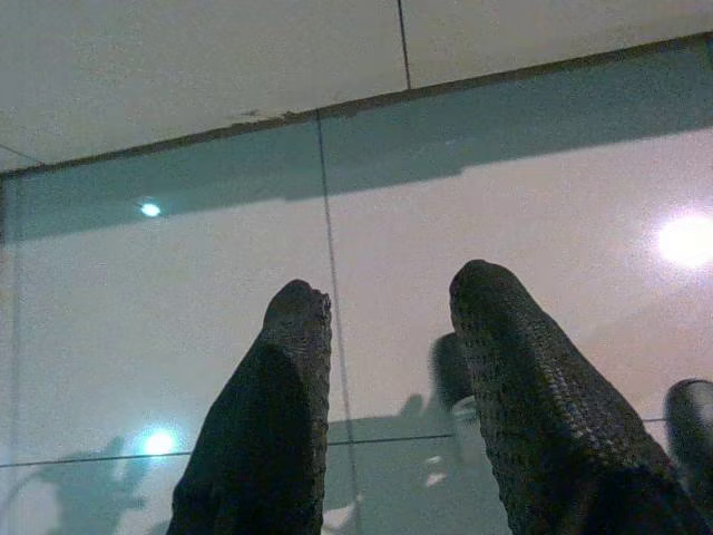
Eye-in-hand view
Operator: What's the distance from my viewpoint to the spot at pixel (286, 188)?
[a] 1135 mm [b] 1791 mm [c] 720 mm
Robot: [c]
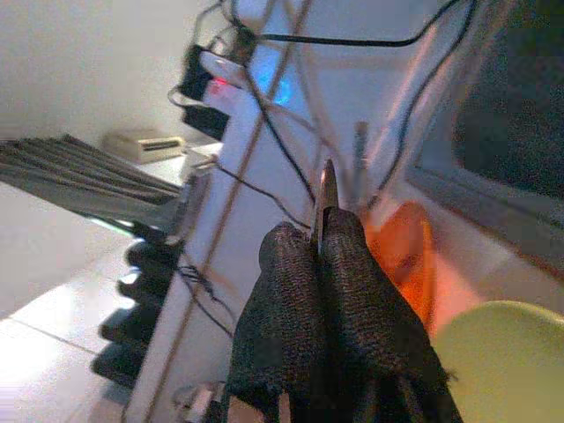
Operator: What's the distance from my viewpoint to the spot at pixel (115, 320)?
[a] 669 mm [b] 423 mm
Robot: [a]
